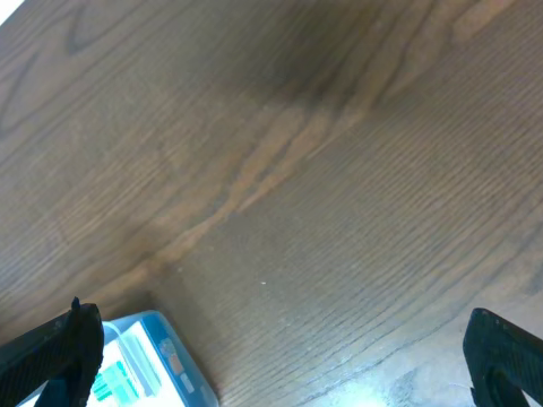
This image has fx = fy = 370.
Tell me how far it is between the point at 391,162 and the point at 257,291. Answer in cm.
15.3cm
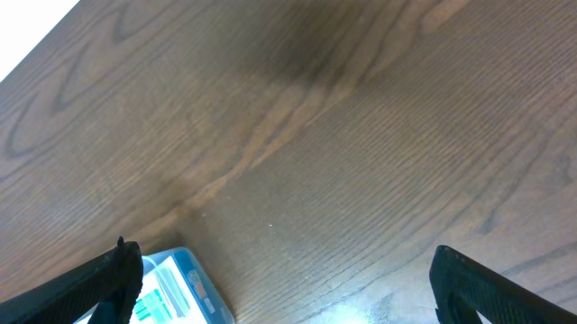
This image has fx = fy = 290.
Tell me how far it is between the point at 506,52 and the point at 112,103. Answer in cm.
44.1cm
